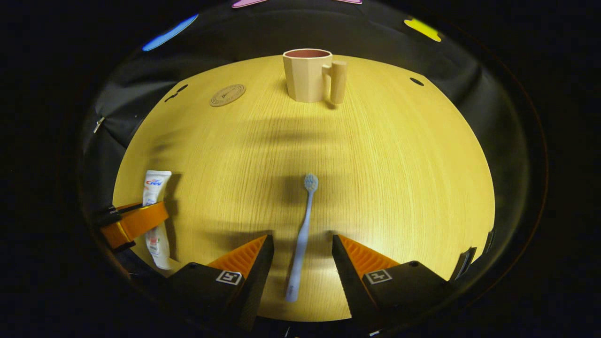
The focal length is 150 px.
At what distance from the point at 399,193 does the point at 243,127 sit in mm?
256

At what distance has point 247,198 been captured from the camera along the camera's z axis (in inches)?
6.98

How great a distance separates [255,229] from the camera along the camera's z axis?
16.1 centimetres

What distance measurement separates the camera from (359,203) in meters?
0.164

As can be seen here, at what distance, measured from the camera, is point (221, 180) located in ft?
0.626

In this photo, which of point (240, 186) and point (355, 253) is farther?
point (240, 186)

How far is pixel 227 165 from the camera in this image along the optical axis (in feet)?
0.655

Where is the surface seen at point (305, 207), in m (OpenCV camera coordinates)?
(0.006, 0.045, 0.168)

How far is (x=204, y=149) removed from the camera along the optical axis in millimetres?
217

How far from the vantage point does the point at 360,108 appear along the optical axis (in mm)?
227

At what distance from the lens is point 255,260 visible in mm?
95

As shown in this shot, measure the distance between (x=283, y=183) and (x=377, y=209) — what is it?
11.9 cm

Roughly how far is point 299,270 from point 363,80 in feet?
1.373

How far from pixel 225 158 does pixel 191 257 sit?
183 mm

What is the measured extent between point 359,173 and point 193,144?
284mm

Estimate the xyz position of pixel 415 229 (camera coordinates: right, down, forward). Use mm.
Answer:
(150, 83, 141)

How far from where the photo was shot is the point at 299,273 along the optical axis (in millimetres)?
132

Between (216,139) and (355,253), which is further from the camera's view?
(216,139)

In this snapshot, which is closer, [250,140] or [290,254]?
[290,254]

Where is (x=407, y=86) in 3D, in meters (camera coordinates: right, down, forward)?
(0.295, -0.271, 0.268)

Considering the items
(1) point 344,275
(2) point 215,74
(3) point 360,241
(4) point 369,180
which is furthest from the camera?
(2) point 215,74

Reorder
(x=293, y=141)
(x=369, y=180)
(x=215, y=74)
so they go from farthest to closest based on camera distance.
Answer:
(x=215, y=74), (x=293, y=141), (x=369, y=180)

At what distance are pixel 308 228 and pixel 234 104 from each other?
28.9 cm
